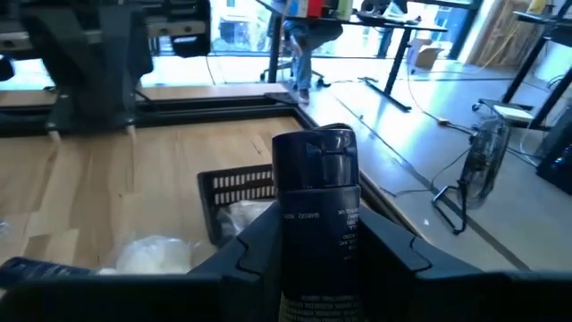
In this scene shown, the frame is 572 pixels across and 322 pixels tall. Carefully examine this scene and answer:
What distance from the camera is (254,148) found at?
50.8 centimetres

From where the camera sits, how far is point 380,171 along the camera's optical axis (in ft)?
6.581

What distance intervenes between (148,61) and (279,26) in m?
2.164

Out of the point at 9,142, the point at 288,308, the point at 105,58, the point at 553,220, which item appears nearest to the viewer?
the point at 288,308

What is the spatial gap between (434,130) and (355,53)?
5.940ft

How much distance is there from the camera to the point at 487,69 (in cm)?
476.0

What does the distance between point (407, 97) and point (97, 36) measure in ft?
11.144

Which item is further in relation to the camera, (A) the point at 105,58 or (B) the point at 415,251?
(A) the point at 105,58

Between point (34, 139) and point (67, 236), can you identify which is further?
point (34, 139)

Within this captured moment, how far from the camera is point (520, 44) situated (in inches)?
181.98

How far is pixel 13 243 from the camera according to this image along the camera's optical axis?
299 mm

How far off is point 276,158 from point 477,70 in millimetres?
5632

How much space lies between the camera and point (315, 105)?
2.777 metres

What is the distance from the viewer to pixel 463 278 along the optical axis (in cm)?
4.4

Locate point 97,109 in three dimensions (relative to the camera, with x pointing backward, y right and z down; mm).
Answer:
(-470, -319, -84)

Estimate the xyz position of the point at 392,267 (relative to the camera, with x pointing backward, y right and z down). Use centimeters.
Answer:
(-6.6, 2.3, 2.5)

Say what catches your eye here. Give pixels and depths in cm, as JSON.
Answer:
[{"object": "black bin", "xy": [239, 201], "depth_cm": 36.9}, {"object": "dark tube", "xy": [315, 215], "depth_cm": 8.2}]

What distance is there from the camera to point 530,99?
3.274 meters
